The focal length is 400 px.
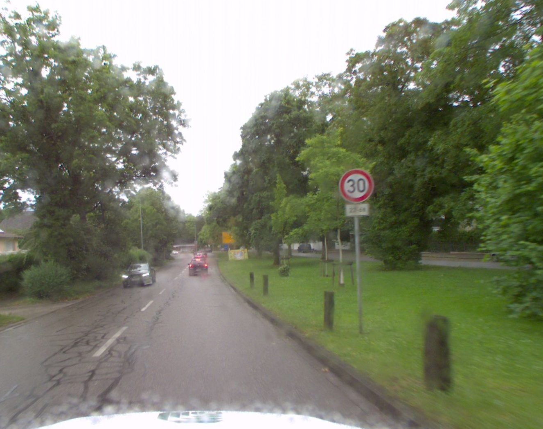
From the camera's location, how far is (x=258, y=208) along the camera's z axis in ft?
127

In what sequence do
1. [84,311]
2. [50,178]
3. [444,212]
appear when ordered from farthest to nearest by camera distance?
[444,212] > [50,178] > [84,311]

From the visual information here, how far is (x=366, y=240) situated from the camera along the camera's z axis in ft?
88.0

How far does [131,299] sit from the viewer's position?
15.0 metres

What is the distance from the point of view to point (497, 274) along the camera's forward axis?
10884mm

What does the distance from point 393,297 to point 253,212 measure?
26547mm

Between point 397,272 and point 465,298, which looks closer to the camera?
point 465,298

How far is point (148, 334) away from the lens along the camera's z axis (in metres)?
7.52

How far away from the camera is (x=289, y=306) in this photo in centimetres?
1083

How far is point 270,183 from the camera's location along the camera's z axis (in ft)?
131

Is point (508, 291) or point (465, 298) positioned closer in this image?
point (508, 291)

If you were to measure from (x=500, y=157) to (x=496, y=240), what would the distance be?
1861 mm

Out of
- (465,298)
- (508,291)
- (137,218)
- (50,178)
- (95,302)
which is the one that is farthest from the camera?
(137,218)

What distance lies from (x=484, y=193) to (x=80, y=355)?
1048 centimetres

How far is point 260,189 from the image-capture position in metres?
44.8

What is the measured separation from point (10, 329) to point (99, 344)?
14.5 feet

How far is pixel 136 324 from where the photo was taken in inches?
352

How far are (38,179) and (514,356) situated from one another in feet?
59.4

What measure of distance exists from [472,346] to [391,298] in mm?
6528

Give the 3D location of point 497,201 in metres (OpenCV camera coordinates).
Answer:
(4.38, -0.18, 9.35)

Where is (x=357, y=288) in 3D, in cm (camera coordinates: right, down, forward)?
(294, 272, 1531)

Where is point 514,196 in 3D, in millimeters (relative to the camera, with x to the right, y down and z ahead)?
(4670, -266, 9340)
